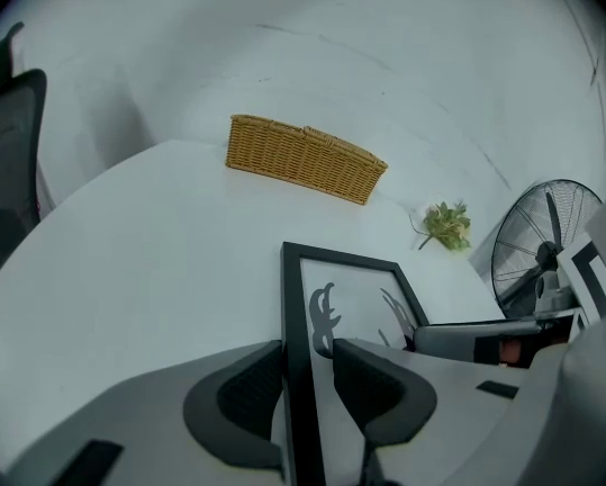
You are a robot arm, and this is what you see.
Prompt: What is the distance between the point at 201,370 and the point at 326,376, measured point to point in cm?
Response: Around 8.3 centimeters

Prompt: How far is the point at 184,261 from where the picture was taken in cm?
Response: Around 12.3 centimeters

Prompt: Give the 3D distance separating the point at 184,261 and the point at 240,165. Use cm.
Response: Around 22.2 centimeters

Prompt: Please report the distance between the lens and the point at 201,370. Use cm.
Response: Around 5.8 centimeters

Prompt: Find the difference in distance from the camera, the point at 173,237 versus the point at 291,351. Use cm.
Response: Around 3.4 centimeters

Prompt: When you look at this picture and think about how far things are from the camera, which would you say is nearer, the point at 240,165 or the point at 188,308?
Response: The point at 188,308

Prompt: What's the as-the-crow-flies distance from the point at 173,237 to the point at 291,351 in cm?
Response: Around 14.2 centimeters

Prompt: please estimate depth for the point at 326,376
Use cm.
Response: Around 9.8 centimeters

